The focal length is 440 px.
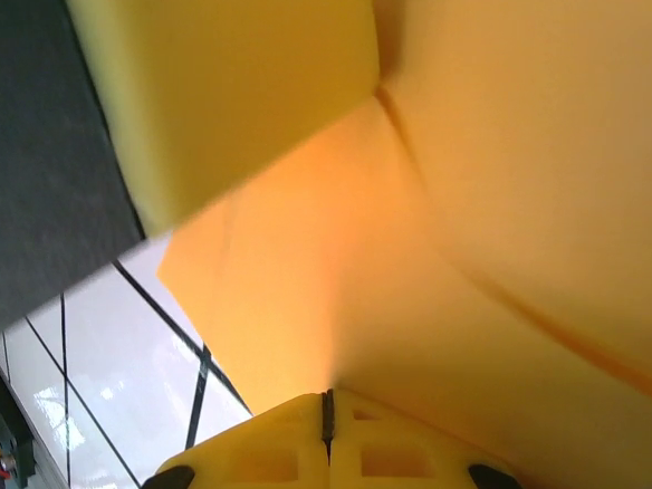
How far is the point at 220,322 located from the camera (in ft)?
0.381

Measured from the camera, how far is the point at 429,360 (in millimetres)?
76

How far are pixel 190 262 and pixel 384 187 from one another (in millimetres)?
66

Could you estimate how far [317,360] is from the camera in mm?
95

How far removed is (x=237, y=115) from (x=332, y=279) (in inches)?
1.77

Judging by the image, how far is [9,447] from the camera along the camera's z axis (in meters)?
0.315

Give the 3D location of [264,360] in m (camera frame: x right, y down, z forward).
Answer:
(-0.015, 0.028, 0.107)

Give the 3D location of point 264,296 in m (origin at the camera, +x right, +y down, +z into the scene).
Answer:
(-0.014, 0.012, 0.102)

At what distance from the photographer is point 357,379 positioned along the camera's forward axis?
88mm

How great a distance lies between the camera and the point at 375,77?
65 mm

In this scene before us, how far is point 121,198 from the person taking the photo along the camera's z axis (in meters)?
0.046

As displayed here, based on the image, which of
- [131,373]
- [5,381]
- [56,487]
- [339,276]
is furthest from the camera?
[5,381]

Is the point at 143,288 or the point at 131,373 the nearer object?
the point at 143,288

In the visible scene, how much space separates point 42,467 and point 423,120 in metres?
0.368

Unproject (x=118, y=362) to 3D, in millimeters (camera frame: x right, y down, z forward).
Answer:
(-81, 46, 168)

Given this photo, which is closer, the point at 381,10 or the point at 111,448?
the point at 381,10

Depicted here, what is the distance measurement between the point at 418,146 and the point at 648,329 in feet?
0.129

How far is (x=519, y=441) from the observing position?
0.225 feet

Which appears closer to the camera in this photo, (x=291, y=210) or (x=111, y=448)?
(x=291, y=210)

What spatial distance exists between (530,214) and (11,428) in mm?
372

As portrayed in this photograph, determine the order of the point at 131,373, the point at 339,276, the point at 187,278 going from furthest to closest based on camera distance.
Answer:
the point at 131,373 > the point at 187,278 > the point at 339,276

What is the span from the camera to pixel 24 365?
0.275m

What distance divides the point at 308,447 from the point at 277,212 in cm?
4.7
